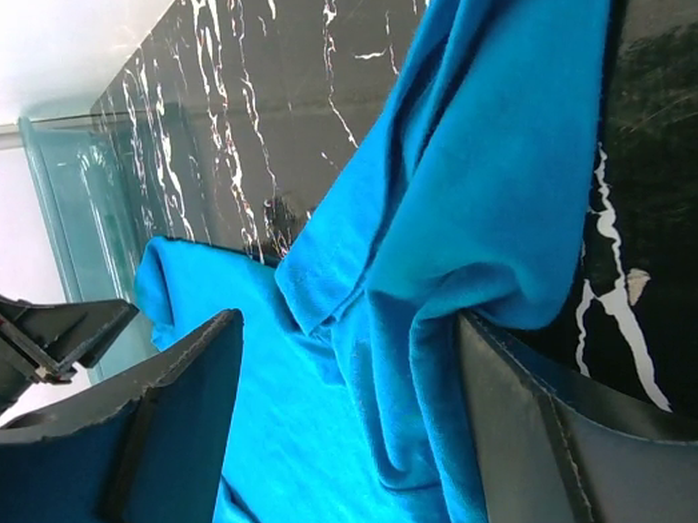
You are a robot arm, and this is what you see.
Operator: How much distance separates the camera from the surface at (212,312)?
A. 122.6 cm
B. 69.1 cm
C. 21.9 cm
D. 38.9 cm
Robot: D. 38.9 cm
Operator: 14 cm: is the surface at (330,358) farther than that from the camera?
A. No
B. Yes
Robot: B. Yes
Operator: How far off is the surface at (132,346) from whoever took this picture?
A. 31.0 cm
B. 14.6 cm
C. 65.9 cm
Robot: C. 65.9 cm
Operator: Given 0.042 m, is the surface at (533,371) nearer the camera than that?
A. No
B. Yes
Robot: A. No
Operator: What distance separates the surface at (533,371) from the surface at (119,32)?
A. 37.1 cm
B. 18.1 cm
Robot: A. 37.1 cm
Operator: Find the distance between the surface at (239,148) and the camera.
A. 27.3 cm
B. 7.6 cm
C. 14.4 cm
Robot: A. 27.3 cm
